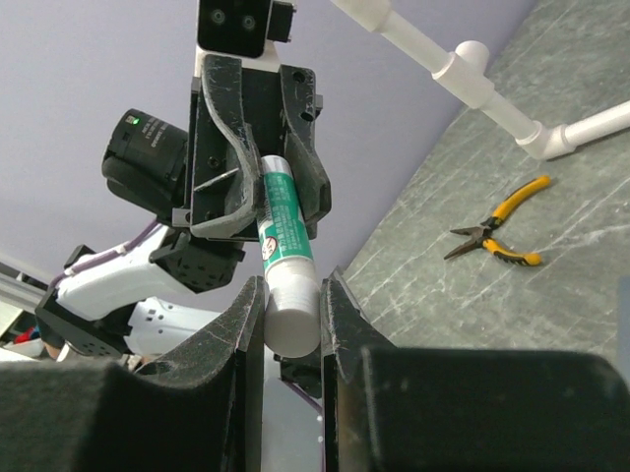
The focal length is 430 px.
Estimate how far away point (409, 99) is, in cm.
75.6
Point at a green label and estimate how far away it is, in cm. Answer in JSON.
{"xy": [283, 240], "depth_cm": 15.5}
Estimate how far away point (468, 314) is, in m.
0.51
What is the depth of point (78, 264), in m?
0.48
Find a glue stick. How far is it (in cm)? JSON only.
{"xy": [292, 309], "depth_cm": 13.2}
